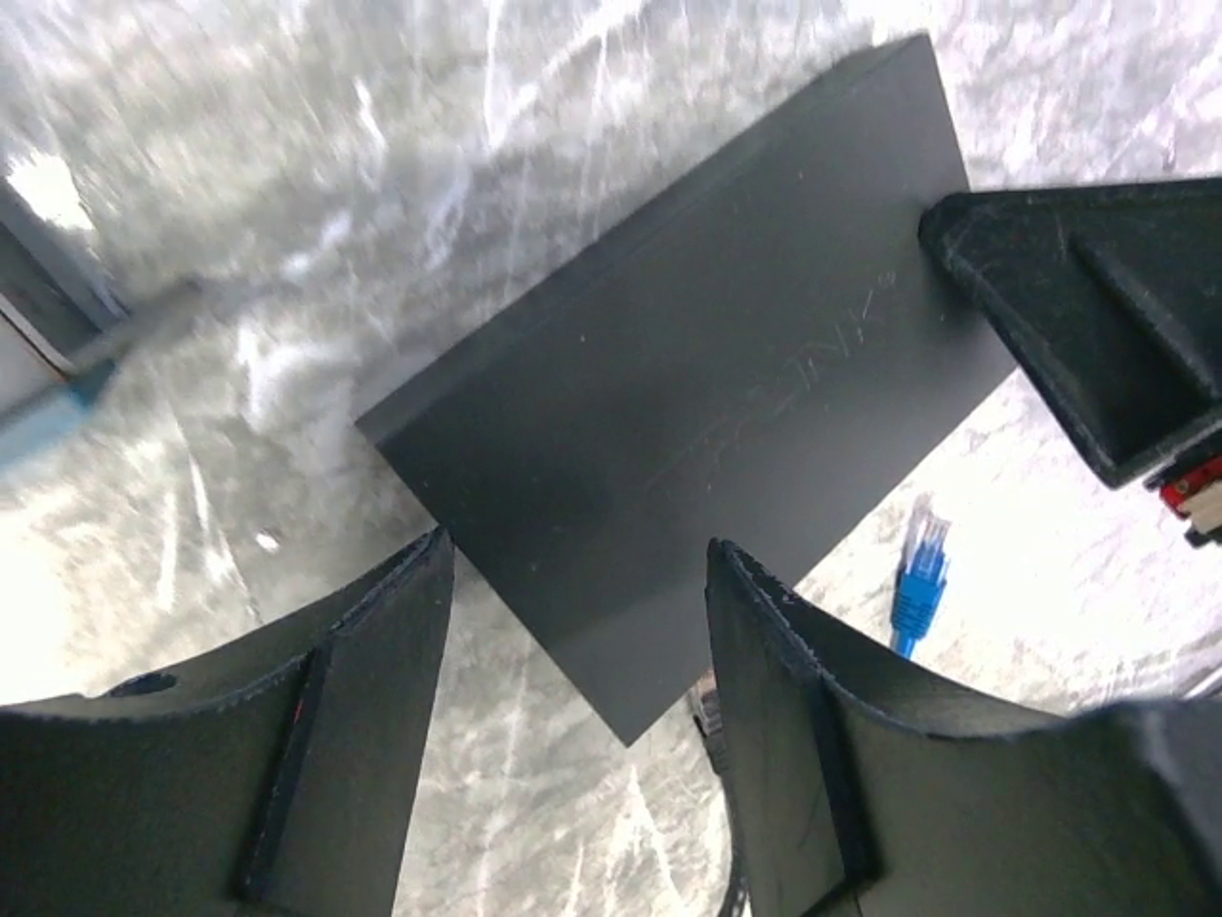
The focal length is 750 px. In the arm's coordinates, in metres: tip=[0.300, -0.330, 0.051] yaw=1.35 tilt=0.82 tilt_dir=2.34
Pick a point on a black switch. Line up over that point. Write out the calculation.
Black switch: pixel (726, 383)
Going straight down, the gripper lands at: (554, 536)
Offset right in the image ≈ 0.042 m
Offset up in the image ≈ 0.031 m
Image right, in the arm's axes = (cos(yaw), sin(yaw)) = (cos(1.35), sin(1.35)) = (0.219, 0.976)
Image up, in the arm's axes = (-sin(yaw), cos(yaw)) = (-0.976, 0.219)
Move = offset right × image right + offset up × image up = 0.042 × (0.219, 0.976) + 0.031 × (-0.976, 0.219) = (-0.021, 0.048) m
Target = tip + move = (0.300, -0.330) + (-0.021, 0.048) = (0.279, -0.282) m
Length of the move = √((-0.021)² + 0.048²) = 0.052 m
Lined up to begin with (within 0.02 m)? 0.052 ≥ 0.02, so no
